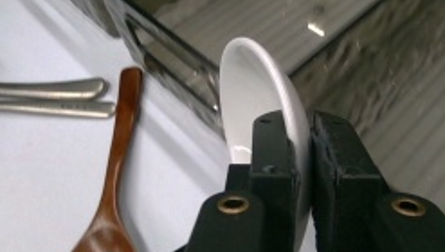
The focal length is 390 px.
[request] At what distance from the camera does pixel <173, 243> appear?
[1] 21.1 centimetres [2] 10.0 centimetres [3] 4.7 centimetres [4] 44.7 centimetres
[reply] [1]
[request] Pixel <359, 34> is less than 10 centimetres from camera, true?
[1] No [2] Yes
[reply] [1]
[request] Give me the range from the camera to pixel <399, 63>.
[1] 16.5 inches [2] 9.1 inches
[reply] [2]
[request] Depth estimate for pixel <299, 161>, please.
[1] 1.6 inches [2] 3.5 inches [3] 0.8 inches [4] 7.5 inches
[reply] [2]
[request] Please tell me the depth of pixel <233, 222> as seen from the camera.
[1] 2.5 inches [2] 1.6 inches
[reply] [1]
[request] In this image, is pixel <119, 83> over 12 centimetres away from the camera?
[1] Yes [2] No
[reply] [1]
